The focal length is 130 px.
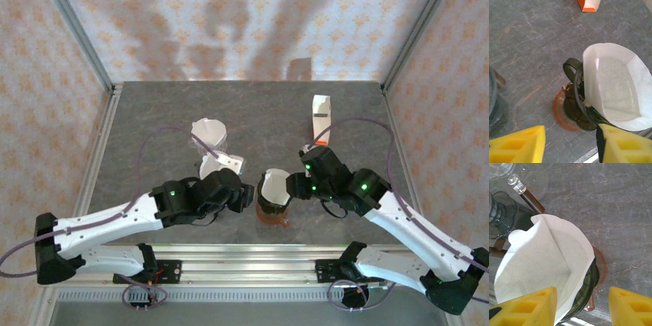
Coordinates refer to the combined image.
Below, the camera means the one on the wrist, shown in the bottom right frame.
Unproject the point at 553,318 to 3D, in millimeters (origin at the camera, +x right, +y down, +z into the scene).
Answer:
(-11, 47, 86)

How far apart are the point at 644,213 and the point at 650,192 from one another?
5.1 centimetres

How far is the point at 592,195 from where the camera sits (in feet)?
1.034

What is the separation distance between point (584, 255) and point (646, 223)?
0.201 meters

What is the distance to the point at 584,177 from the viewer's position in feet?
1.080

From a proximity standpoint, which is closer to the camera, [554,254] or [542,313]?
[542,313]

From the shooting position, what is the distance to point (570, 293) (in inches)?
5.36

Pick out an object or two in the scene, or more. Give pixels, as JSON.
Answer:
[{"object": "clear knob", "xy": [513, 180]}]

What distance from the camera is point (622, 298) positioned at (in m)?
0.071

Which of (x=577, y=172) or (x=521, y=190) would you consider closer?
(x=521, y=190)

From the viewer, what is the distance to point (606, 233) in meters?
0.293

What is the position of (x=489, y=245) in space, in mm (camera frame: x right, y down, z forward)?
(-234, 3, 407)

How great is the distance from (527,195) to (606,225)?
0.182 m

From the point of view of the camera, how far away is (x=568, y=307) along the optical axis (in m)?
0.138

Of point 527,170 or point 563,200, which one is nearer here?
point 563,200

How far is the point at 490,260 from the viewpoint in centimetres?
39.9

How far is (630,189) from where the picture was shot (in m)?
0.286
